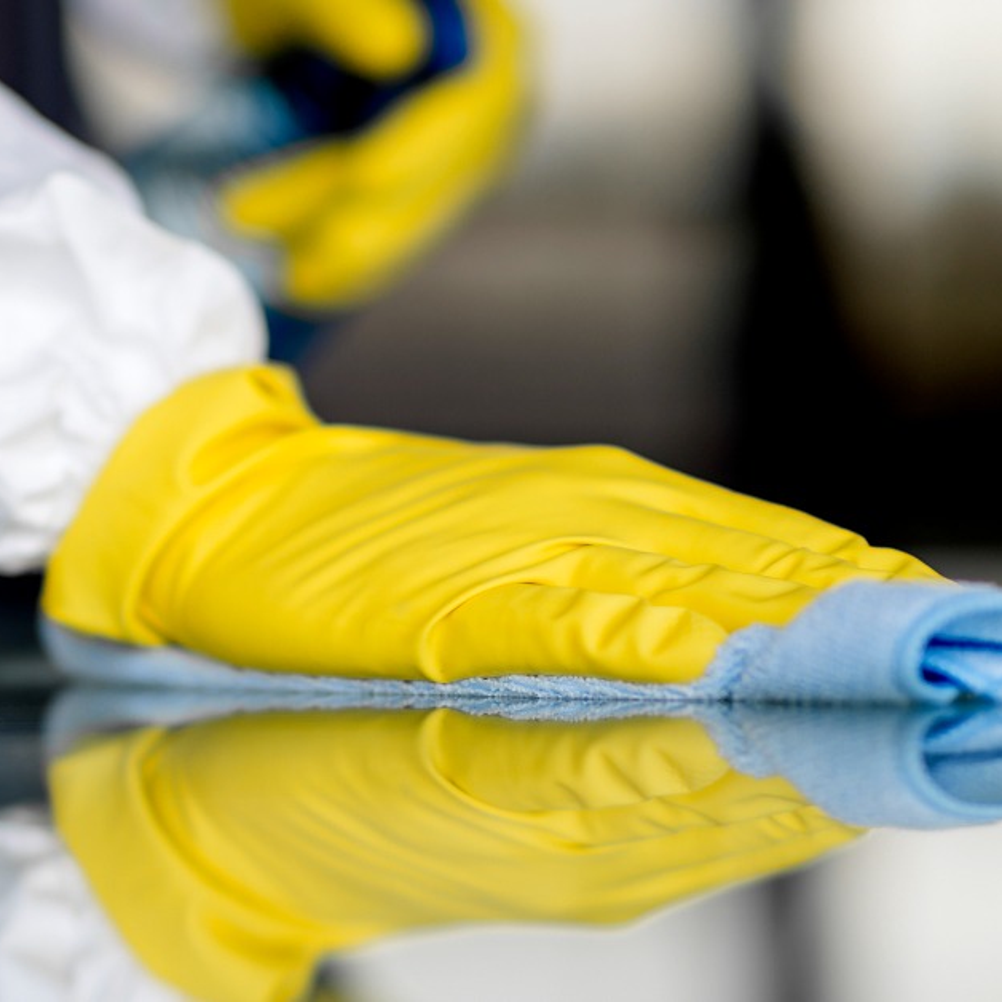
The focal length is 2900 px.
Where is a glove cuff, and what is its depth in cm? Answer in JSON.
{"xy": [161, 493], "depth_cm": 80.4}
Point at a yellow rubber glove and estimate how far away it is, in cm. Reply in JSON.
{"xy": [426, 551], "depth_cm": 73.3}
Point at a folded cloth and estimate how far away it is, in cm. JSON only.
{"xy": [769, 658], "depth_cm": 65.9}
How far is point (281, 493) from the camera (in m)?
0.806
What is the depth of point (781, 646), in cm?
65.7
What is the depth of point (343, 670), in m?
0.744
